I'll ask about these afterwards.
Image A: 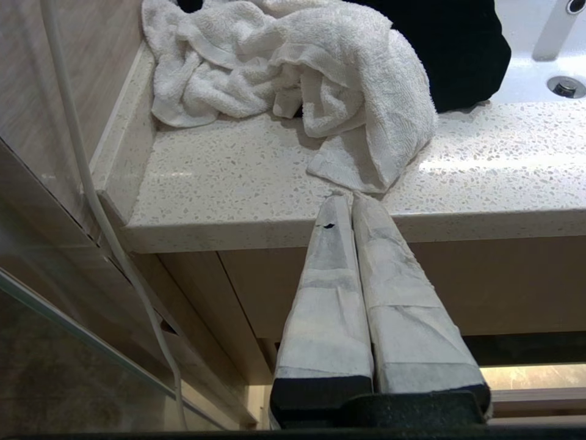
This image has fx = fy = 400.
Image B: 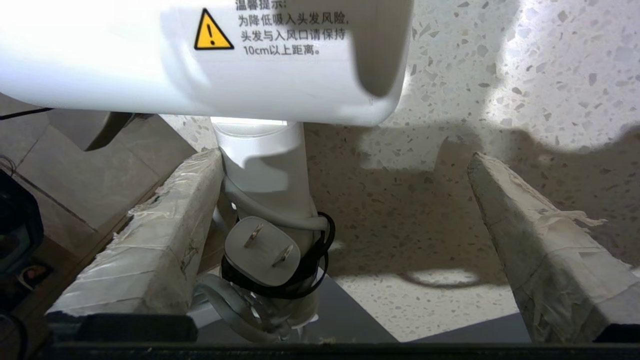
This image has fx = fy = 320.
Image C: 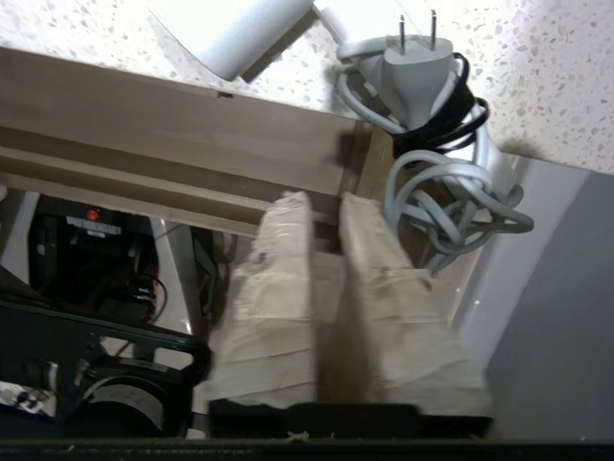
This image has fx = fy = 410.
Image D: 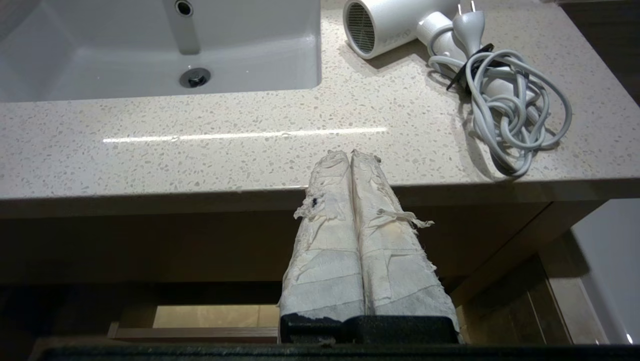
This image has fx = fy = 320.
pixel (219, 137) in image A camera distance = 15 inches.
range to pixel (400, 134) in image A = 12 inches.
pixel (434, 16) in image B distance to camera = 5 inches.
